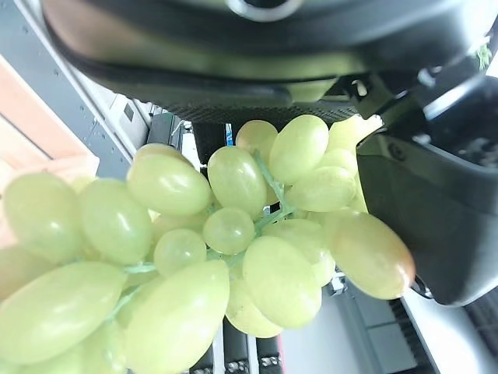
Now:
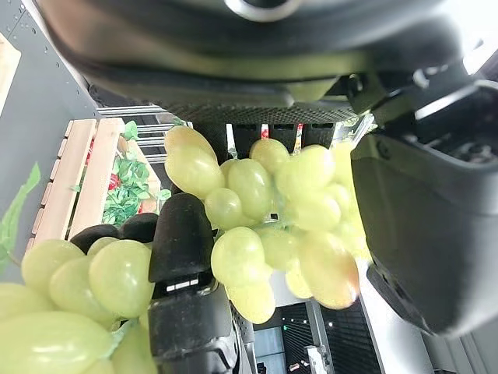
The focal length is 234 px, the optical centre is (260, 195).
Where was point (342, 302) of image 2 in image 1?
moved
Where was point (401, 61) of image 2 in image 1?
on the gripper
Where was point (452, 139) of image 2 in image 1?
on the gripper
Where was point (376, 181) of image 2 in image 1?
on the gripper
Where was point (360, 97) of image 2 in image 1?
on the gripper
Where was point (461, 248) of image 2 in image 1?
on the gripper
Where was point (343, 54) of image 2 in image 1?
on the gripper
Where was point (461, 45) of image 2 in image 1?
on the gripper
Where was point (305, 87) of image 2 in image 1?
on the gripper
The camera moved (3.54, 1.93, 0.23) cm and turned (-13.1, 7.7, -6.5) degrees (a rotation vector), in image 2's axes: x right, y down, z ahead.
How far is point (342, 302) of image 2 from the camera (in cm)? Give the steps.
In image 1: it moved, so can't triangulate
Depth by eye ≈ 8.2 cm
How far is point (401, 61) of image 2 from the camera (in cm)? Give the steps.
In image 1: it moves with the camera, so can't triangulate
Depth by eye ≈ 4.7 cm
